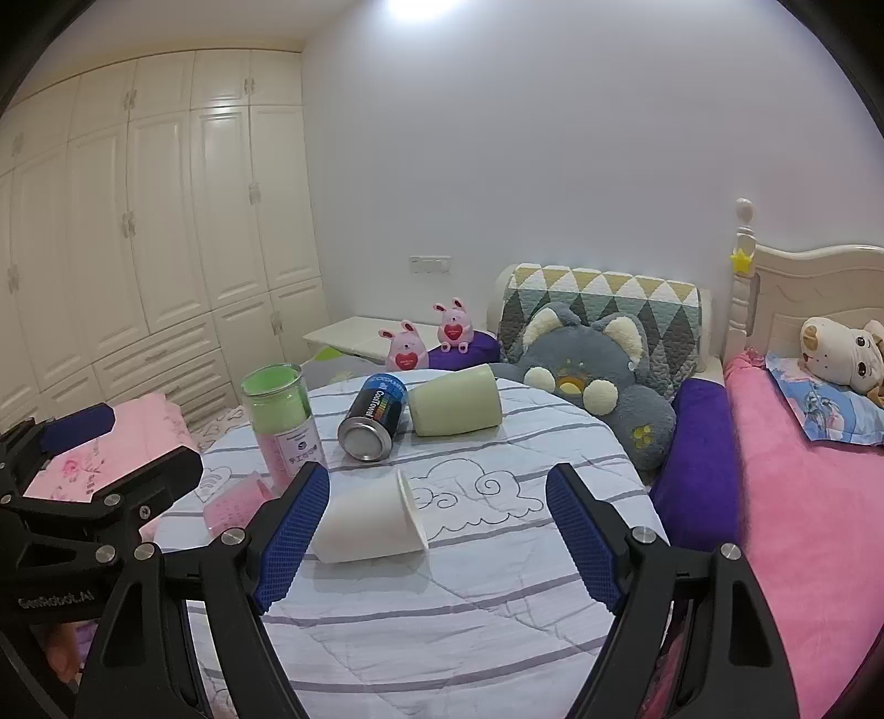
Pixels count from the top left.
[request] If the camera photo were rotated 360 degrees, which side of the grey plush bear would the white paper cup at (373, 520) appear on: right or left?
[reply] left
[request] To set a cup at the far right of the pair in the image, next to which object should it go, the white paper cup or the grey plush bear?
[reply] the grey plush bear
[request] Applying a synthetic depth-of-field filter focused right near the lens, which would lose less detail, the white paper cup or the grey plush bear?
[reply] the white paper cup
